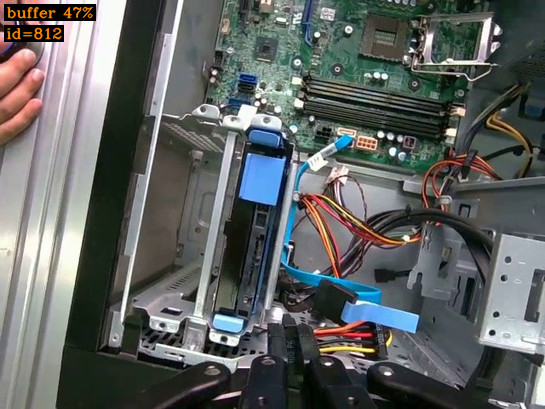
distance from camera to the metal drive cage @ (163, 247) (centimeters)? 28.8 cm.
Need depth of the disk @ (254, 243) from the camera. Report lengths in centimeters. 19.3 cm.
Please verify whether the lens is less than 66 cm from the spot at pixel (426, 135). Yep.
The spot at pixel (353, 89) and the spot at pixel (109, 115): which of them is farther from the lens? The spot at pixel (353, 89).
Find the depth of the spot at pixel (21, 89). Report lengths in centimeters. 33.6 cm.
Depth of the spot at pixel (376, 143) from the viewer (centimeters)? 31.9 cm.
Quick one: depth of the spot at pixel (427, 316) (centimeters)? 31.2 cm.
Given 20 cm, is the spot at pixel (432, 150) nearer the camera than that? Nope.
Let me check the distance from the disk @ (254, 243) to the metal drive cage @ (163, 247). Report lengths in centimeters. 12.7 cm.
